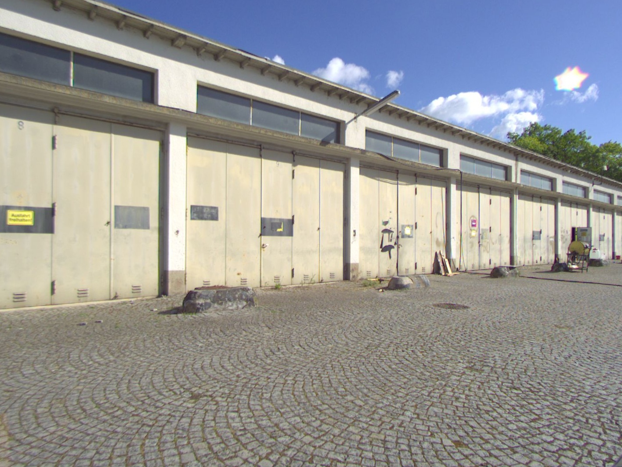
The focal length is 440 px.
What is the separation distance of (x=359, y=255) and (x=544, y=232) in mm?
15394

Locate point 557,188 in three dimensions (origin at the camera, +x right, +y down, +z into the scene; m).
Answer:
(14.13, -2.48, 25.80)

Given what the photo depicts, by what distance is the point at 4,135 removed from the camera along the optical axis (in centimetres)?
747

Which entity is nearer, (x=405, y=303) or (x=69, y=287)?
(x=69, y=287)

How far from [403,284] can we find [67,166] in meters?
8.26

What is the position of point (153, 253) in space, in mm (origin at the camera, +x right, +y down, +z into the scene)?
(-3446, 418, 9368)

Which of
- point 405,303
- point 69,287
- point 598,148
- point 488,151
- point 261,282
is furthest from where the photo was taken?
point 598,148

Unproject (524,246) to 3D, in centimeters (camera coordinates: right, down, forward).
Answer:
(1077, 65, 2269)

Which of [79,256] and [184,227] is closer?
[79,256]

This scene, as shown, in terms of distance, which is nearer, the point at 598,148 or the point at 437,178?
the point at 437,178

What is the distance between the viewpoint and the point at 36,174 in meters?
7.82

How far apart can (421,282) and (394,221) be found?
3.80 metres

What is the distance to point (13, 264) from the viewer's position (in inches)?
298

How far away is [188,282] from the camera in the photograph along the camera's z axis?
9931 mm

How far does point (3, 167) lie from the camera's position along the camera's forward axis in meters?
7.47

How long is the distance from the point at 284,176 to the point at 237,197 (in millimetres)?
1656

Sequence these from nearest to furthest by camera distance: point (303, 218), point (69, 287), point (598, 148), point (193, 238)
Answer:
point (69, 287)
point (193, 238)
point (303, 218)
point (598, 148)

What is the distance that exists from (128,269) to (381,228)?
859cm

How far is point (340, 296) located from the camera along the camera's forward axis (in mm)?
9992

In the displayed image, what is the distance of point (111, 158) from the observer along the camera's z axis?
8.73 meters

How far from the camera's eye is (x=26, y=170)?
771cm

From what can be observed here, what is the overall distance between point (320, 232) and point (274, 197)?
1910 millimetres

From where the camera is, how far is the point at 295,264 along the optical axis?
12.2m
